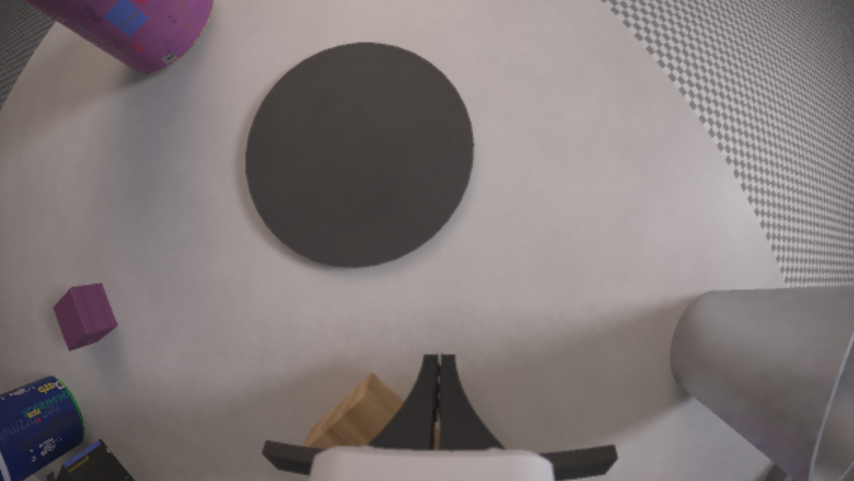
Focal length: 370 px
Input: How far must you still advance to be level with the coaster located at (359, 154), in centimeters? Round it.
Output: 6 centimeters or so.
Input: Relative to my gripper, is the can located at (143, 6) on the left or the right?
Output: Pretty sure it's left.
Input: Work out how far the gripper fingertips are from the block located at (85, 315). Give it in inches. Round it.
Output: That's about 7 inches.
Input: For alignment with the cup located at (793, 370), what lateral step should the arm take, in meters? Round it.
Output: Looks like 0.12 meters to the right.
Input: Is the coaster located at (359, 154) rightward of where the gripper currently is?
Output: no
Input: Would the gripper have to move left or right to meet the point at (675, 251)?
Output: That's right.
